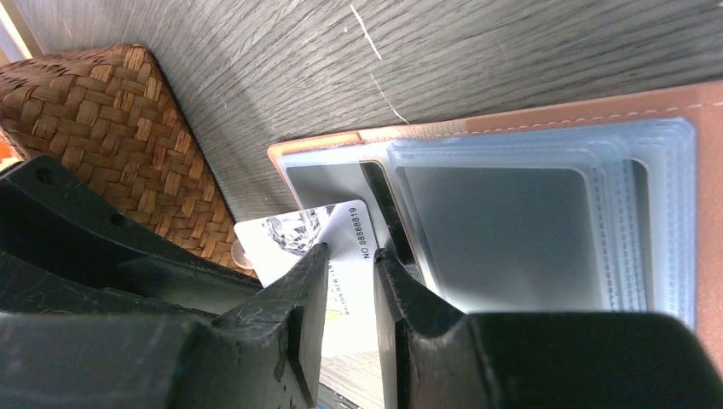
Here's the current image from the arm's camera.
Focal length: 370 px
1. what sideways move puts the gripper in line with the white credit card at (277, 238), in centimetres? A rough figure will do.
3 left
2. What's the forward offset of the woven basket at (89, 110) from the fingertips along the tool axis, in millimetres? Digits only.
77
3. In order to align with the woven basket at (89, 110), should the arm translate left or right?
left
